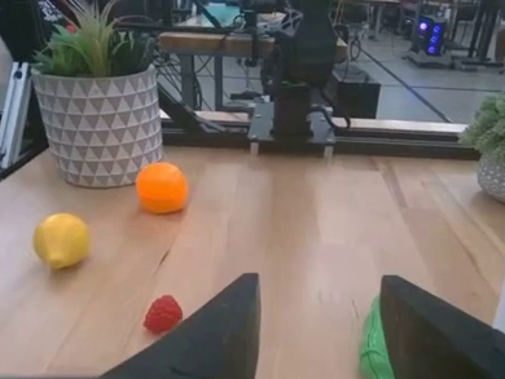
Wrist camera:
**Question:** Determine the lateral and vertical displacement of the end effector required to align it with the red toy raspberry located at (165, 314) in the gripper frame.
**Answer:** 0.095 meters to the left, 0.105 meters down

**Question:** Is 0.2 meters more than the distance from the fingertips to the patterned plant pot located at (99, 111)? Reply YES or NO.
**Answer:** NO

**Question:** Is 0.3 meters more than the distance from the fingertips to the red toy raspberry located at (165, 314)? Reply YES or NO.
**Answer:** YES

